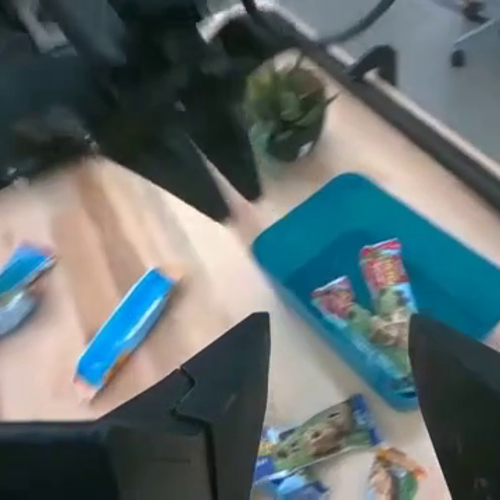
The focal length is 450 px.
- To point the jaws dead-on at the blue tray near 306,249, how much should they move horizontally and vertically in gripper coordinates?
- 3 mm to the left, 91 mm down.
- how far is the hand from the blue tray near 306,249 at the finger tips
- Roughly 320 mm.
